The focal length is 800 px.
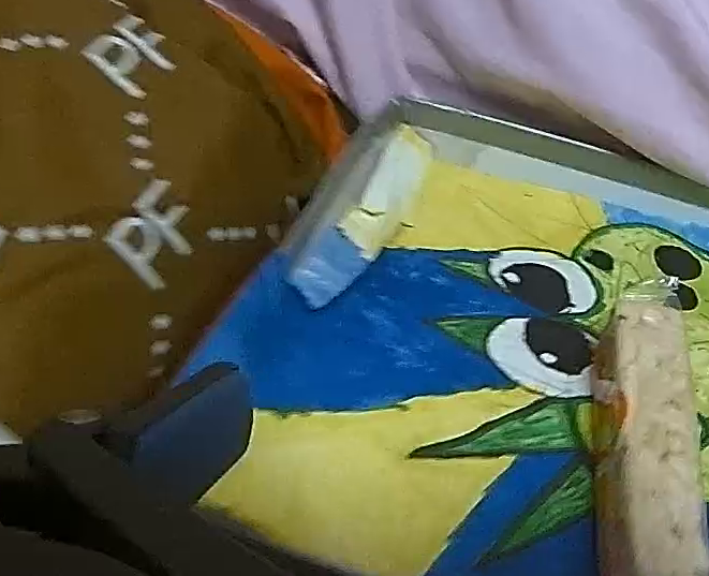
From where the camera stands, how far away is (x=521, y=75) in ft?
1.211

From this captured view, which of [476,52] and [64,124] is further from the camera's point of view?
[476,52]

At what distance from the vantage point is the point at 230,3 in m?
0.396

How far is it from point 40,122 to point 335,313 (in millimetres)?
142

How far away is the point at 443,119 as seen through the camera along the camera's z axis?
0.402 metres

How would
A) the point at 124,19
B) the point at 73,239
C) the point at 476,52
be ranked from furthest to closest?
the point at 476,52, the point at 124,19, the point at 73,239

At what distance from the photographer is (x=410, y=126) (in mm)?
408

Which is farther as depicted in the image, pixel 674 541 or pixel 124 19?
pixel 124 19

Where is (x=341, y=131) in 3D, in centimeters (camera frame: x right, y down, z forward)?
(-0.7, -7.5, 38.5)

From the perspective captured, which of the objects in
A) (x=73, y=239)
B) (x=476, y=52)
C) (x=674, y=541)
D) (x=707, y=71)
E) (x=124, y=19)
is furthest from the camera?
(x=476, y=52)

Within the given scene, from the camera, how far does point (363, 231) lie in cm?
36.0

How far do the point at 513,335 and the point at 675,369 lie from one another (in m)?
0.078

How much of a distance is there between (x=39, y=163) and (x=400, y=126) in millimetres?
204

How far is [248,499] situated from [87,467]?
7.49 inches

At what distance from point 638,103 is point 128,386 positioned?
25.9 centimetres

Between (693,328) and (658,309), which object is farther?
(693,328)

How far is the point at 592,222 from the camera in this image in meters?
0.390

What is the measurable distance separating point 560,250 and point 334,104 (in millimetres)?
135

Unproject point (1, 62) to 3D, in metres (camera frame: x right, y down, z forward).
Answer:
(-0.131, -0.076, 0.263)

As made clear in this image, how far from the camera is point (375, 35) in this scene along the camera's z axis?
38.7cm

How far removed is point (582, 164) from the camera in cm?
39.3

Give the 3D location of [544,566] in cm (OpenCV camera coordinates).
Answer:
(6.1, 9.7, 25.9)

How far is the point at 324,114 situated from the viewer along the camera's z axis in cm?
37.9
